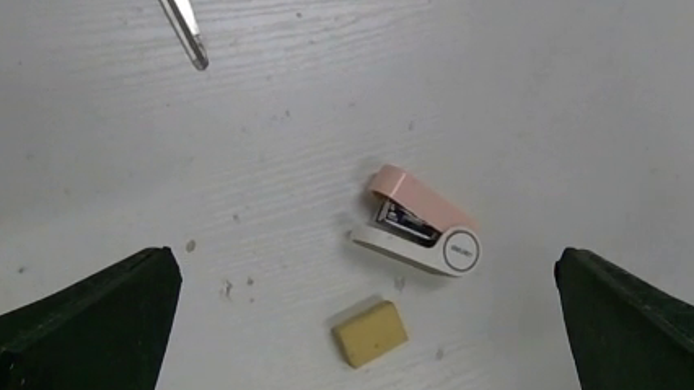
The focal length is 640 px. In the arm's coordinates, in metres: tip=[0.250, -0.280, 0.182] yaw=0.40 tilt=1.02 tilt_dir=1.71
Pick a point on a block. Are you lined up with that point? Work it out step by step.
Block: pixel (372, 333)
Where the gripper would land, going straight down: (241, 252)
Gap right in the picture ~ 0.063 m
Gap up in the picture ~ -0.041 m
Picture right, in the arm's axes = (cos(yaw), sin(yaw)) = (cos(0.40), sin(0.40)) = (0.921, 0.389)
Picture up, in the arm's axes = (-sin(yaw), cos(yaw)) = (-0.389, 0.921)
Move = gap right * picture right + gap up * picture up = 0.063 * (0.921, 0.389) + (-0.041) * (-0.389, 0.921) = (0.074, -0.013) m
Goal = tip + move = (0.250, -0.280) + (0.074, -0.013) = (0.324, -0.293) m
Length of the move = sqrt(0.074**2 + (-0.013)**2) = 0.075 m
Lined up (within 0.02 m)? 0.075 >= 0.02, so no
